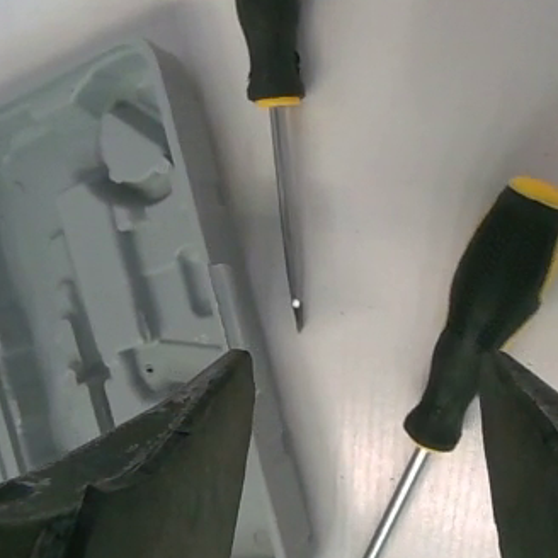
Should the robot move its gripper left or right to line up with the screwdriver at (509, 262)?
Right.
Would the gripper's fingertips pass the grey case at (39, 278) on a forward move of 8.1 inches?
Yes.
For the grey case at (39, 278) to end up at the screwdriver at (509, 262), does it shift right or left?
Right.
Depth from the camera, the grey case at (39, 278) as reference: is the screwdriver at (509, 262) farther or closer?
Closer.
